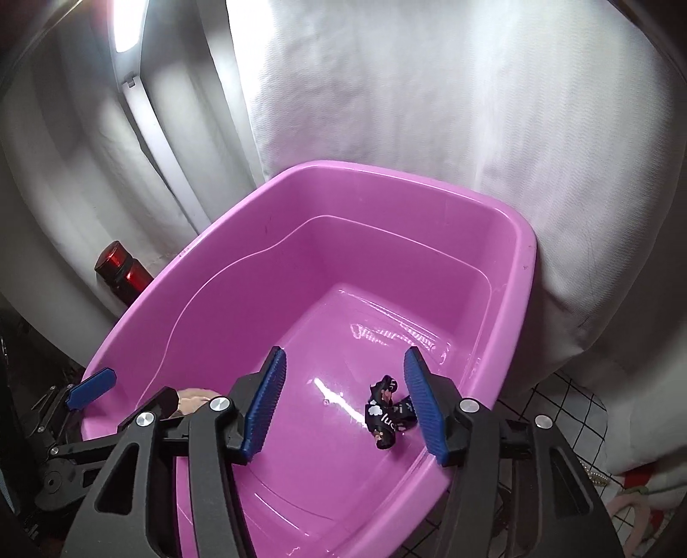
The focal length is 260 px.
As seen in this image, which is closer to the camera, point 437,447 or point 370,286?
point 437,447

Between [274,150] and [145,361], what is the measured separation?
0.246 m

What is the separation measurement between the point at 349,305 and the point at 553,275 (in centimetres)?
26.0

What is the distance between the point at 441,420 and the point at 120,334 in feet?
0.798

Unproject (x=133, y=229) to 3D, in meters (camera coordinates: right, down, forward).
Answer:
(-0.392, -0.118, 0.361)

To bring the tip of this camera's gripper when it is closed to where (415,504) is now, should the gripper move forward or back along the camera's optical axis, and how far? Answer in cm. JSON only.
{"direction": "back", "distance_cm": 5.5}

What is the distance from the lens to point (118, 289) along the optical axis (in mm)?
303

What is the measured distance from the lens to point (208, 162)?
0.346m

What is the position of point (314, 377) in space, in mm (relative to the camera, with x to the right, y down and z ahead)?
(-36, 102, 305)

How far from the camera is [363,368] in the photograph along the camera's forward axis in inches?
11.87

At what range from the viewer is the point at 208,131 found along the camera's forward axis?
0.315 metres

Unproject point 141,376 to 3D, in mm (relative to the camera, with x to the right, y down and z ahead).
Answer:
(-196, 80, 188)

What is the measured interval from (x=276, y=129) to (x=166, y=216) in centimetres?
26.4

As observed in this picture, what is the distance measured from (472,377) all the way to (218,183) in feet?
1.468

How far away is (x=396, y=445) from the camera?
240 millimetres

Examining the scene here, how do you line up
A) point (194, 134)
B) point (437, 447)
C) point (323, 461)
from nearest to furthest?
point (437, 447)
point (323, 461)
point (194, 134)

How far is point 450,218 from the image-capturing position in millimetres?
199

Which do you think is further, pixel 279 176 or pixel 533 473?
pixel 279 176

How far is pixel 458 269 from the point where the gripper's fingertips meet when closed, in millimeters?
153

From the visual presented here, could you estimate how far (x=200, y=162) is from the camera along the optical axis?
33.7 cm

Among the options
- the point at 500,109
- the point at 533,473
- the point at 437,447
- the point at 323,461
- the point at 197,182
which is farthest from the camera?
the point at 197,182

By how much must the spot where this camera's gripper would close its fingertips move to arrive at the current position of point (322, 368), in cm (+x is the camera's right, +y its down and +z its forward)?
(-2.8, 5.5, 18.1)

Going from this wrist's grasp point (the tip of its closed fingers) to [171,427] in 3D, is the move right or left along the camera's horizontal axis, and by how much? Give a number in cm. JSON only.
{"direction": "left", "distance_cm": 6.0}

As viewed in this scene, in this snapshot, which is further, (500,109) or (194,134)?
(194,134)

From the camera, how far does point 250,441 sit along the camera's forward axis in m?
0.067

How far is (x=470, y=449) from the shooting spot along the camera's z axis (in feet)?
0.192
